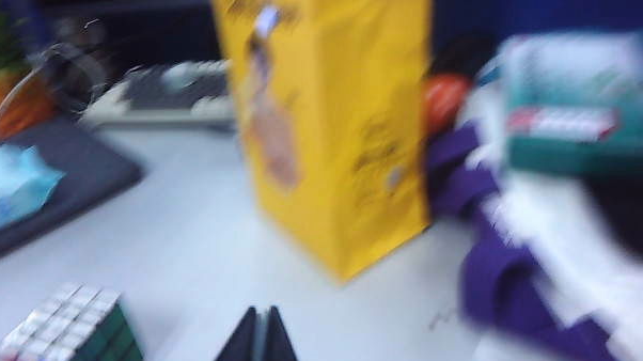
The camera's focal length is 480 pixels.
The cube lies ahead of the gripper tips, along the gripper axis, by 13 centimeters.
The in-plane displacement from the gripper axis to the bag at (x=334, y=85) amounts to 2 centimeters to the right and 7 centimeters down.
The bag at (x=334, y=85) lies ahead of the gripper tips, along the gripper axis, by 23 centimeters.
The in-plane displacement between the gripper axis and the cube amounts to 15 centimeters to the left and 20 centimeters down.
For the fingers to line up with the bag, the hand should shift 2 centimeters to the right.
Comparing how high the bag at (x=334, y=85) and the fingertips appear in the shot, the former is higher.
